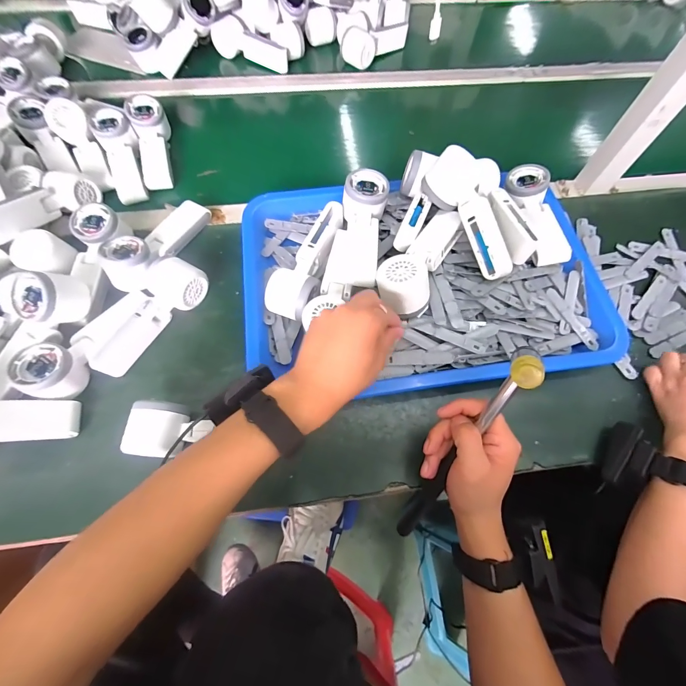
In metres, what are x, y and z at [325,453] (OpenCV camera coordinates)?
(-0.021, 0.129, 0.383)

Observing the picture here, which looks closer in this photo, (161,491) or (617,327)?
(161,491)

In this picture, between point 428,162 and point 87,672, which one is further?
point 428,162

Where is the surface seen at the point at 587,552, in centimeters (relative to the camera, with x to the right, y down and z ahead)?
(32.4, 27.7, 43.4)

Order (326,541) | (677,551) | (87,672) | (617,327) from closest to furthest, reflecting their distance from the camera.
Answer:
(87,672) < (677,551) < (617,327) < (326,541)

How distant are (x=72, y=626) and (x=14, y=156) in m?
0.637

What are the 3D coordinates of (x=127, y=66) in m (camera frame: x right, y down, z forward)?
(-0.467, -0.601, 0.712)

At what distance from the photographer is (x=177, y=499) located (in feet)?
0.743

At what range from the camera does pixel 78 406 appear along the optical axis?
399 millimetres

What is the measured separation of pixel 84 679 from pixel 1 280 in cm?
43.2

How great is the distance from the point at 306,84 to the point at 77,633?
34.81 inches

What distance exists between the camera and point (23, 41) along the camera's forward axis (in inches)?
24.69

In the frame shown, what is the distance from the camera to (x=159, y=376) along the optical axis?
0.414 m

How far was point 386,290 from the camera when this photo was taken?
36.6cm

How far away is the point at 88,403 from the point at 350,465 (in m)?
0.330

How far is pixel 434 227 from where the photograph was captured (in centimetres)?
41.6

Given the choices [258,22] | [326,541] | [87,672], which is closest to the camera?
[87,672]

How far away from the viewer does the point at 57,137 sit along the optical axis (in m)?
0.559

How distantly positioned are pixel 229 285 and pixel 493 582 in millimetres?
464

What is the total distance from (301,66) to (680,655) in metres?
1.075

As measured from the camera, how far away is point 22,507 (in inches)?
14.74

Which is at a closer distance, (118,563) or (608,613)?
(118,563)

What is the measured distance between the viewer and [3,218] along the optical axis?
40.7 centimetres
